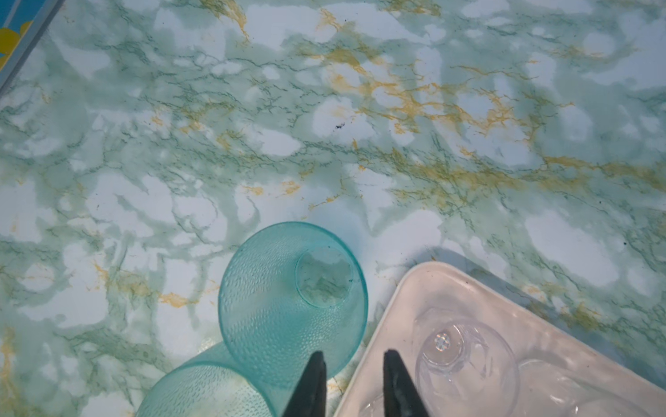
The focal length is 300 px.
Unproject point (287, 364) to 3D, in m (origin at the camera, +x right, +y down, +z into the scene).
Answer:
(-0.022, 0.075, 0.160)

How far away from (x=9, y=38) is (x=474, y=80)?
1.754 ft

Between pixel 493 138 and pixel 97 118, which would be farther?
pixel 97 118

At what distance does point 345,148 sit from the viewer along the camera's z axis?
280mm

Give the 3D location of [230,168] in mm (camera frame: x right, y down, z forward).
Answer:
(-96, -36, 292)

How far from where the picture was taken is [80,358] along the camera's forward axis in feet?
0.971

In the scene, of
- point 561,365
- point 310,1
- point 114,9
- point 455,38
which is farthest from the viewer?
point 114,9

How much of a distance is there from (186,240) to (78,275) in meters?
0.107

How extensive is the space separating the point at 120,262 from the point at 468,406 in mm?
333

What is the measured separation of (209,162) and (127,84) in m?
0.117

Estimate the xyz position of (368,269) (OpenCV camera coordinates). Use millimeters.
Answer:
(34, 51, 269)

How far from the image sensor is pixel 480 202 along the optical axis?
26.1cm

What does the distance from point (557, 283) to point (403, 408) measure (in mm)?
251

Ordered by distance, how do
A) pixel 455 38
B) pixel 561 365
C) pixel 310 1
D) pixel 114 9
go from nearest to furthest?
pixel 561 365 → pixel 455 38 → pixel 310 1 → pixel 114 9

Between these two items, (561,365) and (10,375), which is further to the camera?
(10,375)

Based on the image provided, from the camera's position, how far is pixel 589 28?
0.851 feet

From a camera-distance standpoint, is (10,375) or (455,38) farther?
(10,375)

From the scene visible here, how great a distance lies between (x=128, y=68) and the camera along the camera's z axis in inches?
12.33

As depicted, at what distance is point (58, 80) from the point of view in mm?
321

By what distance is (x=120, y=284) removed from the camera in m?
0.297

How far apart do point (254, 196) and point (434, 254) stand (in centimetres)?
17.2

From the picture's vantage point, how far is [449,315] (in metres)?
0.253

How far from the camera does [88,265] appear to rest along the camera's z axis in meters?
0.302
